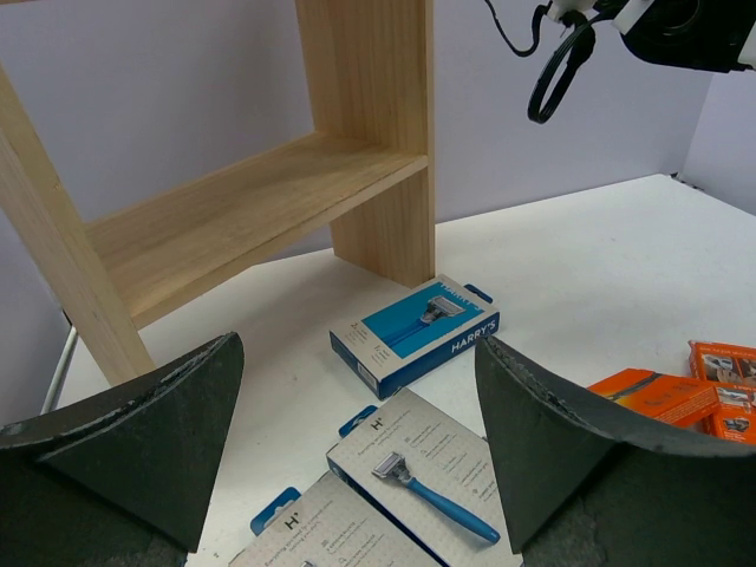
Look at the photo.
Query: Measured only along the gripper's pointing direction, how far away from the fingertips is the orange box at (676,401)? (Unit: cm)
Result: 10.6 cm
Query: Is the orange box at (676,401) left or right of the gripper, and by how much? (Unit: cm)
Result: right 27.4 cm
